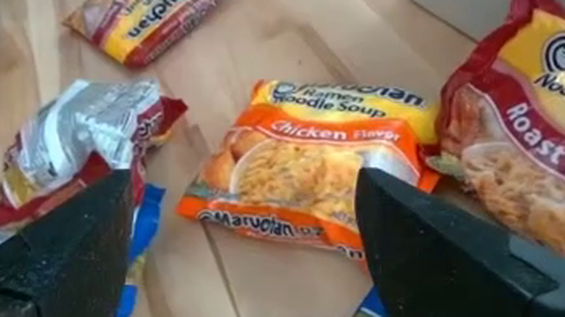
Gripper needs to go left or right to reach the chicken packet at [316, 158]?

Confirmed: right.

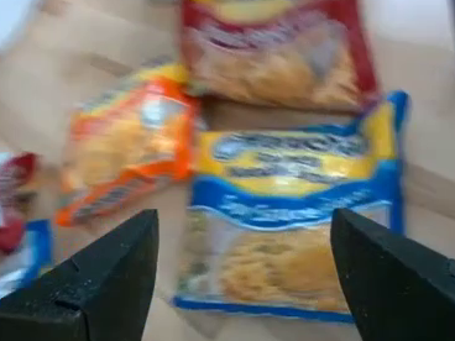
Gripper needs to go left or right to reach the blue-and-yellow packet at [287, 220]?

Confirmed: right.

